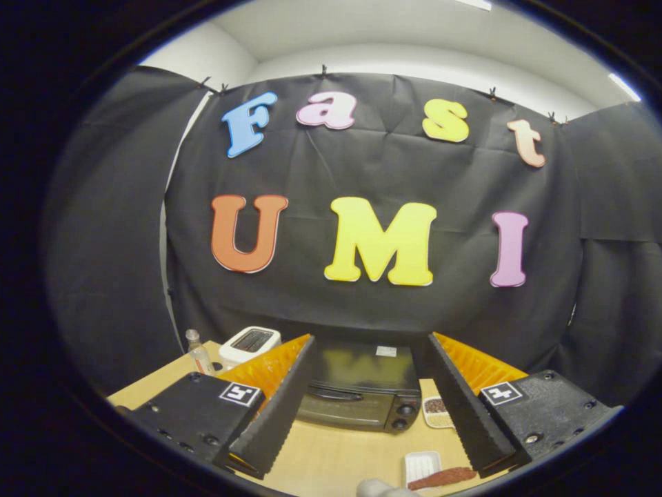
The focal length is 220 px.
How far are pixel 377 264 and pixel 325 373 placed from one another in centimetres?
41.4

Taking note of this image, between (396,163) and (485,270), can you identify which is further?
(396,163)

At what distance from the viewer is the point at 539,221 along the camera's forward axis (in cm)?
53.1

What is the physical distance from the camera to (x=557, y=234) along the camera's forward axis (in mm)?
502

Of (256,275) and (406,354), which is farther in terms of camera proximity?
(256,275)

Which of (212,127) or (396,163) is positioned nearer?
(396,163)

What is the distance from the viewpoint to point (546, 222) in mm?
523

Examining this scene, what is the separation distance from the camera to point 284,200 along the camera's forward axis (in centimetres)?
73.2

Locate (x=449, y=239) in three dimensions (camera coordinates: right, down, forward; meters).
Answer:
(0.376, -0.034, 0.641)

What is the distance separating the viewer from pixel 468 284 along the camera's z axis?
1.999 ft

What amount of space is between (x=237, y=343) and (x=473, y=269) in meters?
0.762

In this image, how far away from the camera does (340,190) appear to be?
2.344 feet

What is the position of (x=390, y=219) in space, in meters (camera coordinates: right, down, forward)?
(0.188, -0.106, 0.686)

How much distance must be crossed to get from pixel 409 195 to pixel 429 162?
0.160m

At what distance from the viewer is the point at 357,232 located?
700 mm

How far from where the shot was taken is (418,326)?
634 mm

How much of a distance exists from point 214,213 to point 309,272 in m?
0.456

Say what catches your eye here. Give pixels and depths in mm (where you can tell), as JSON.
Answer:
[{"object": "wooden table", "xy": [332, 455]}, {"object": "small clear bottle", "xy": [199, 353]}, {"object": "small white tray", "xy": [422, 463]}, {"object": "black toaster oven", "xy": [361, 390], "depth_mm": 324}, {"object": "white toaster", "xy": [249, 343], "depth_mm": 536}]
